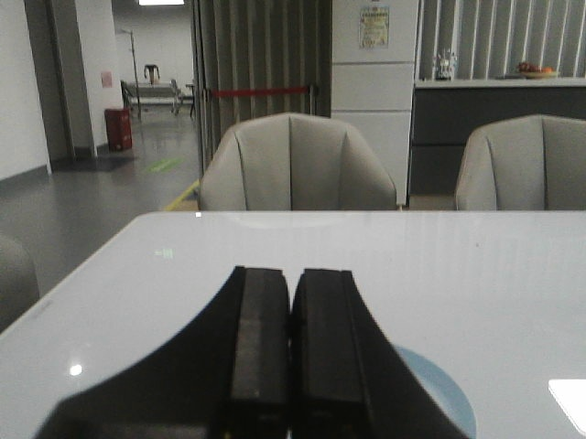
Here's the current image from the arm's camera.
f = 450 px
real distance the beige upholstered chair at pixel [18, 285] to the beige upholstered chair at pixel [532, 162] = 106cm
